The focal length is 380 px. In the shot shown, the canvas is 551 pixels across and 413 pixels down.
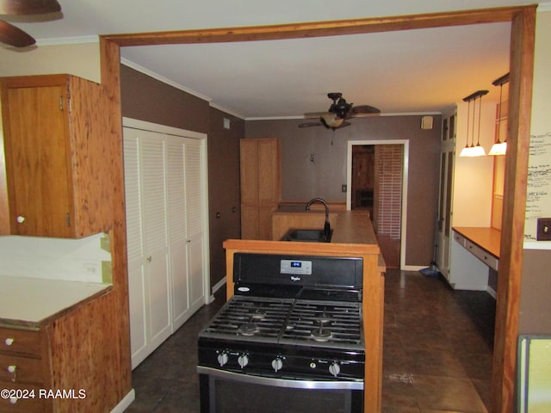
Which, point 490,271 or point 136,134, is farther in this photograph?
point 490,271

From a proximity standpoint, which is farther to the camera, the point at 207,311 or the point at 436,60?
the point at 207,311

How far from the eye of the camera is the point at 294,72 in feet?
11.0

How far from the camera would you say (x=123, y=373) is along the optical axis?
2623mm

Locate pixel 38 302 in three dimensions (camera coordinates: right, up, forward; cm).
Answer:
(-138, -56, 222)

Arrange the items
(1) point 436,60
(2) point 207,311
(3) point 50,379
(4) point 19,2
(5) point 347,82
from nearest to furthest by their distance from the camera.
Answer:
1. (4) point 19,2
2. (3) point 50,379
3. (1) point 436,60
4. (5) point 347,82
5. (2) point 207,311

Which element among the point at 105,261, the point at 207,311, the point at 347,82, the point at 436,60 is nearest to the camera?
the point at 105,261

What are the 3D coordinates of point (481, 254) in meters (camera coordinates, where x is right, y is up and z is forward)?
(2.21, -0.51, 4.08)

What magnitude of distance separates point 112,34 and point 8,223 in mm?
1299

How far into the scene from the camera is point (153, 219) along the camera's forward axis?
3.43 metres

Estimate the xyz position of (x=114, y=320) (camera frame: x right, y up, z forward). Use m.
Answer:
(-1.07, -0.76, 2.53)

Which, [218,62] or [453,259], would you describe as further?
[453,259]

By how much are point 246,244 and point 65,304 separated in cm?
109

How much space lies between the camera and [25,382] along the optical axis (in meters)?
2.07

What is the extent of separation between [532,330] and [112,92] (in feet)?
9.42

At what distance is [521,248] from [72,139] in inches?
99.7

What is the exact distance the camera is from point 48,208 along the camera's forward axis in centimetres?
220

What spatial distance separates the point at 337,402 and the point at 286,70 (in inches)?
102

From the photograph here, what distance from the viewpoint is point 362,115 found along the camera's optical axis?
5973mm

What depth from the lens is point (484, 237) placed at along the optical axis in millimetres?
4422

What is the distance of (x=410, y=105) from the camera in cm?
517

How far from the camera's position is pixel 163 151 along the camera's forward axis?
140 inches

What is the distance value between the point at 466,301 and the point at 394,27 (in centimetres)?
377
